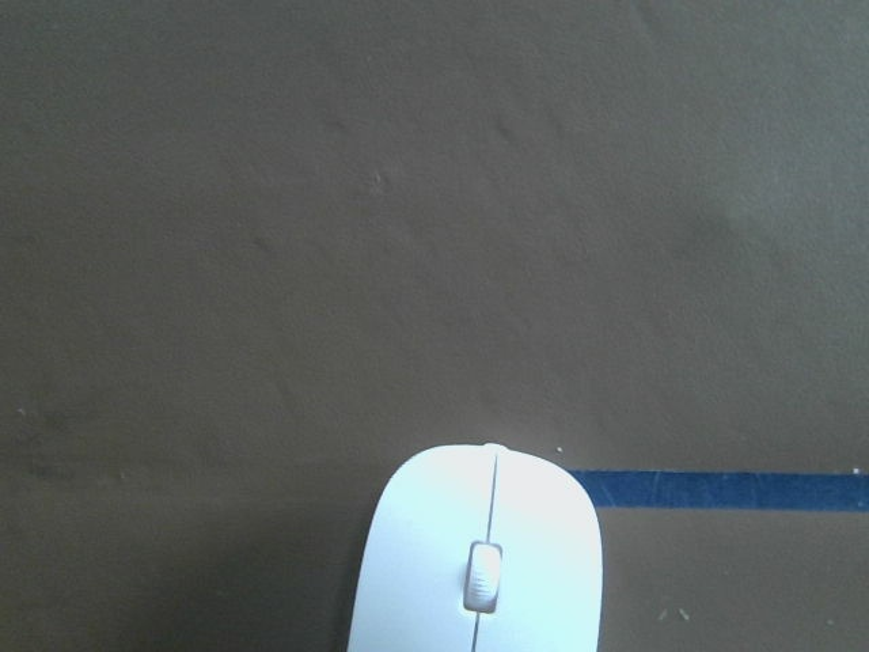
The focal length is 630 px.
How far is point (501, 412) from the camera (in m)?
0.163
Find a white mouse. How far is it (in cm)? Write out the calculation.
Location: (481, 560)
Edge pixels: (365, 548), (600, 548)
Size in the image = 600 − 365 = 235 px
Actual size ≈ 5.3 cm
Depth = focal length × actual size / size in the image = 630 × 5.3 / 235 = 14.2 cm
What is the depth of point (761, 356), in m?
0.159
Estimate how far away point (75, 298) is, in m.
0.165
